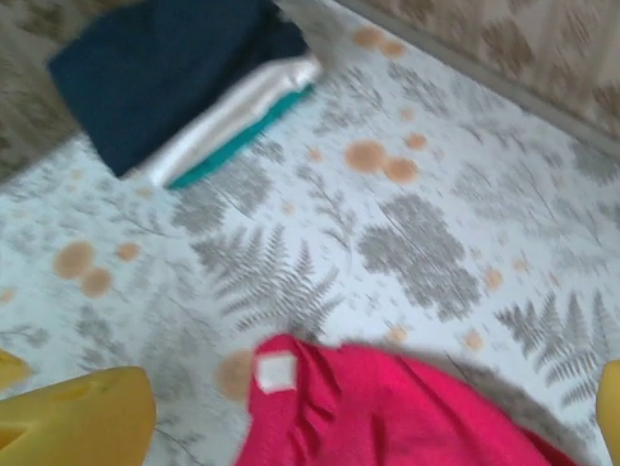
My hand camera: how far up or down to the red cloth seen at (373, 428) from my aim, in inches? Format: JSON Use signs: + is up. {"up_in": -8.9}
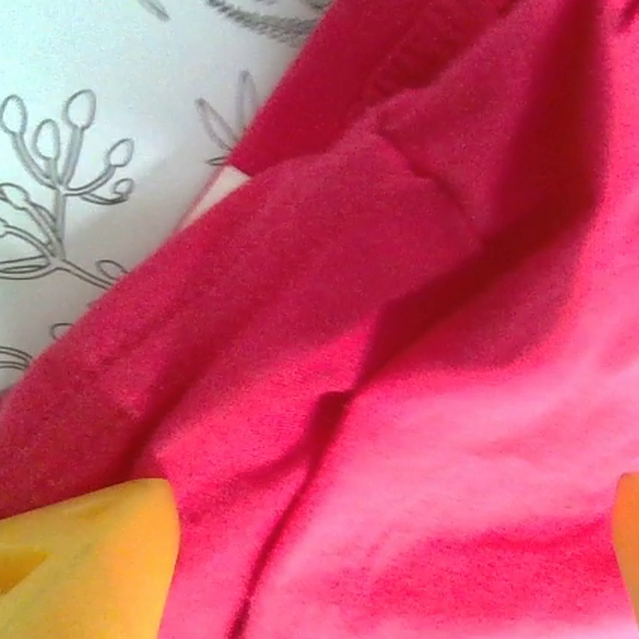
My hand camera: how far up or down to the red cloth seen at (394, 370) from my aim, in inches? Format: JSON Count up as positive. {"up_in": 0.4}
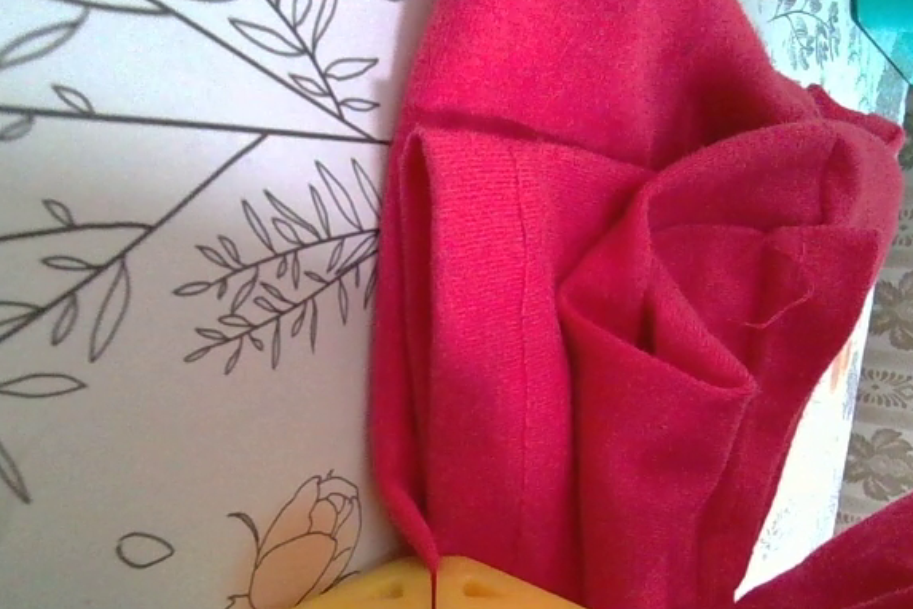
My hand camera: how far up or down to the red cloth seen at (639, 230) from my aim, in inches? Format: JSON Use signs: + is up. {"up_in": 1.9}
